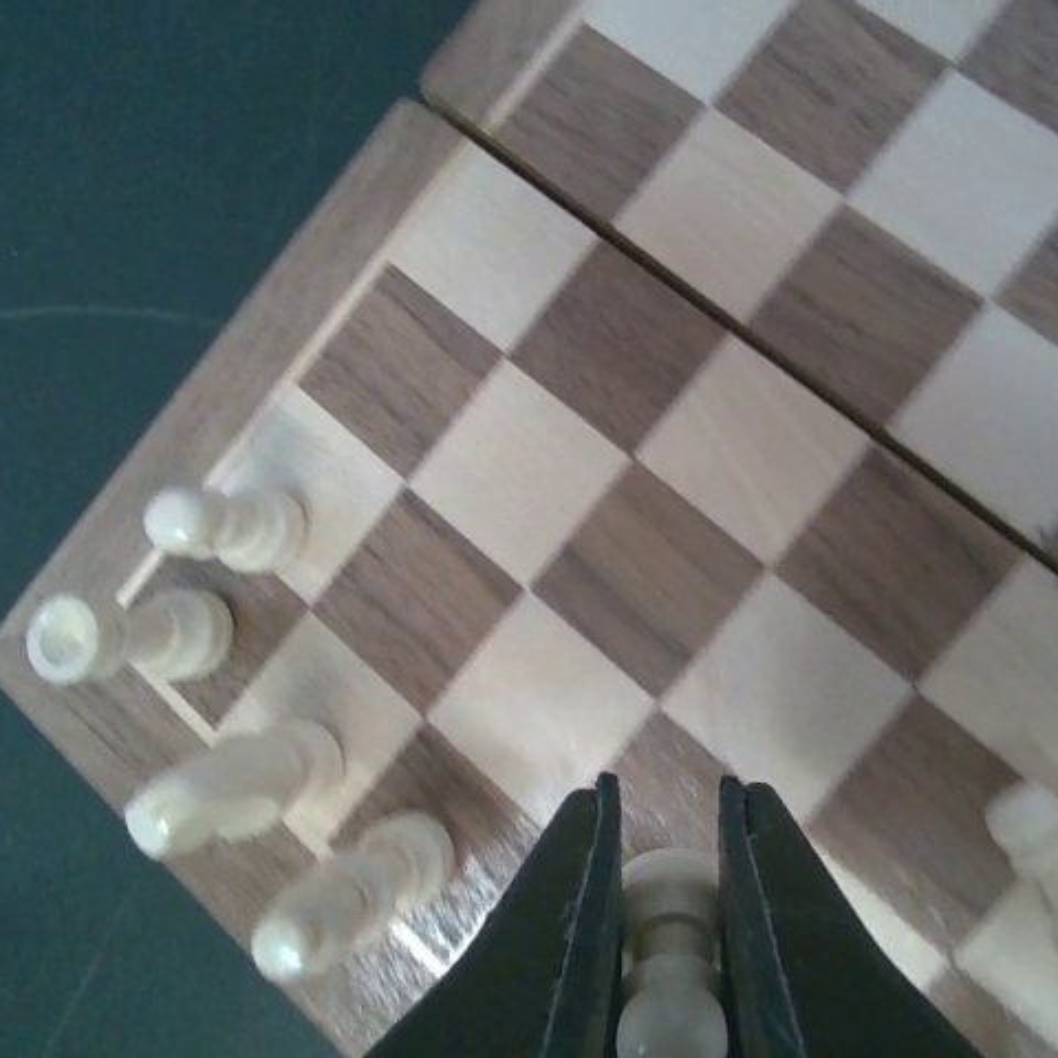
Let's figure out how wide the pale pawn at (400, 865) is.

Around 1.4 centimetres.

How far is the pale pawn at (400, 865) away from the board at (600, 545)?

Around 6.2 centimetres.

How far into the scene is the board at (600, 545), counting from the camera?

Around 15.1 centimetres.

